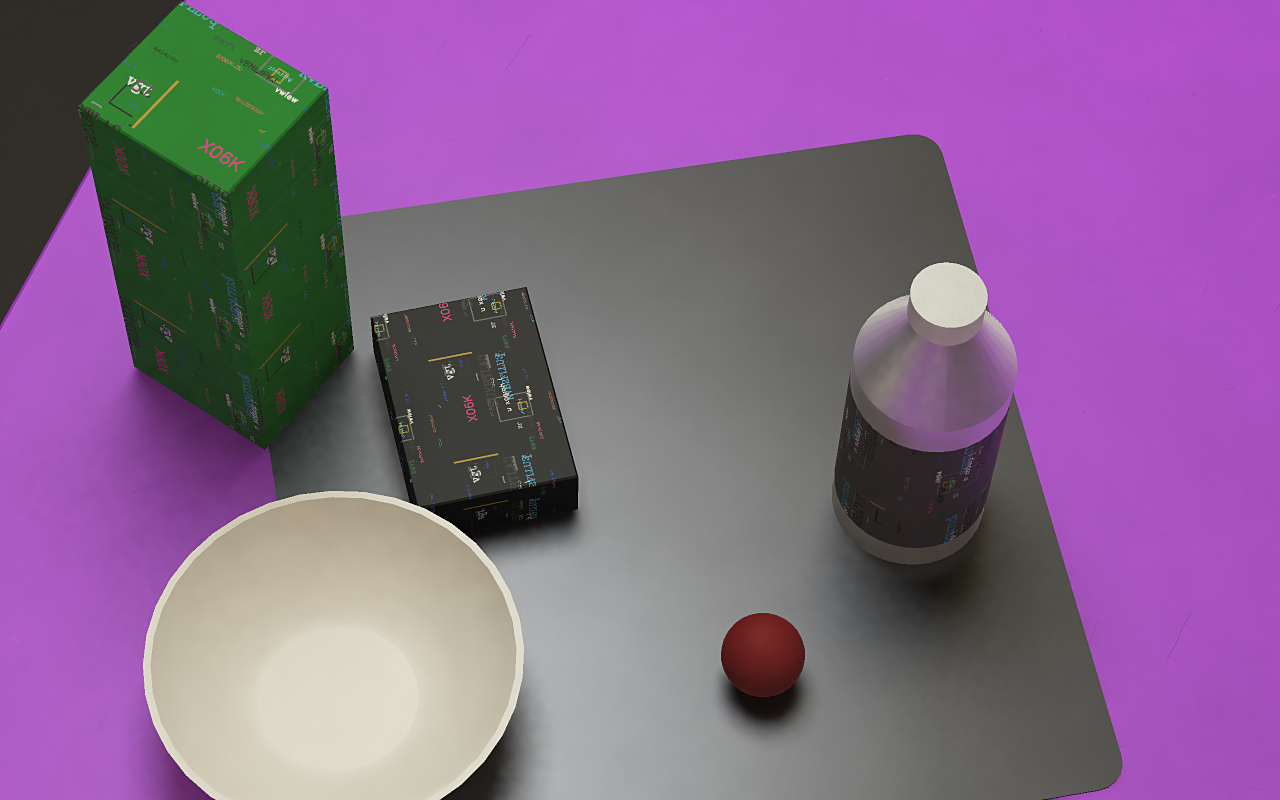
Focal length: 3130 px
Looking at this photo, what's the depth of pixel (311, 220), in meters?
1.26 meters
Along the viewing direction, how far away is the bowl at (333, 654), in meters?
1.30 meters
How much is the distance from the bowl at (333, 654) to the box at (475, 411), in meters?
0.12 meters
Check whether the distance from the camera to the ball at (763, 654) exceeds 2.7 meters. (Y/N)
N
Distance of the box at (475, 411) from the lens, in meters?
1.33 meters
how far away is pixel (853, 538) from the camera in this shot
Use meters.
1.33 meters
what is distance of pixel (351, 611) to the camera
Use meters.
1.31 meters
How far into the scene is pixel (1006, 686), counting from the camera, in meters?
1.30 meters
